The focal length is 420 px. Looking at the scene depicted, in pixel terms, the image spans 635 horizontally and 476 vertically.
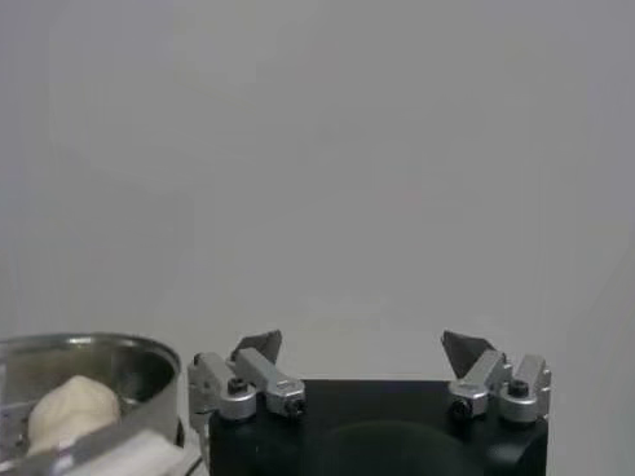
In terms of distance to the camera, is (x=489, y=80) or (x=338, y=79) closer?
(x=489, y=80)

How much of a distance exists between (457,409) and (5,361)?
0.510 metres

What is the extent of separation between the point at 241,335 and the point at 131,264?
0.235m

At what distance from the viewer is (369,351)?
0.541 metres

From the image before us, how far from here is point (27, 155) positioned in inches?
31.98

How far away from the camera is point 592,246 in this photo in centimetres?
42.6

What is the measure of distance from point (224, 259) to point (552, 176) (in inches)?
17.54

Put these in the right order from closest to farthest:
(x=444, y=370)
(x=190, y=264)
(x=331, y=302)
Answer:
(x=444, y=370)
(x=331, y=302)
(x=190, y=264)

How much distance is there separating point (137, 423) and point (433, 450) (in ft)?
0.867

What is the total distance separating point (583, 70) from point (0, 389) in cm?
71.4

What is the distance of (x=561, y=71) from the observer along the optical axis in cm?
43.9

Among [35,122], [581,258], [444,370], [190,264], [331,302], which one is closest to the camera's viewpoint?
[581,258]

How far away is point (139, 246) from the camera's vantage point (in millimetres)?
703

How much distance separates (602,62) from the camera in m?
0.423

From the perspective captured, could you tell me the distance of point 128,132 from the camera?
706mm

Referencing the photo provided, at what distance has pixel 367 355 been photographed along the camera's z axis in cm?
54.1

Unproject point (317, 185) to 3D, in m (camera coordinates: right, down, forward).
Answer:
(0.001, -0.069, 0.564)

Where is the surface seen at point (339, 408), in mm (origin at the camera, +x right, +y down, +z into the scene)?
(8, 60, 149)

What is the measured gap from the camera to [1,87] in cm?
82.9

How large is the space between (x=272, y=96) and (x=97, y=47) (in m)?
0.359

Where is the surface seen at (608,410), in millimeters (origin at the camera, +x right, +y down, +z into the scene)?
(310, 184, 428)

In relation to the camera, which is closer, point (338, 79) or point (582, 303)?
point (582, 303)

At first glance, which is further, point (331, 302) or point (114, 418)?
point (331, 302)
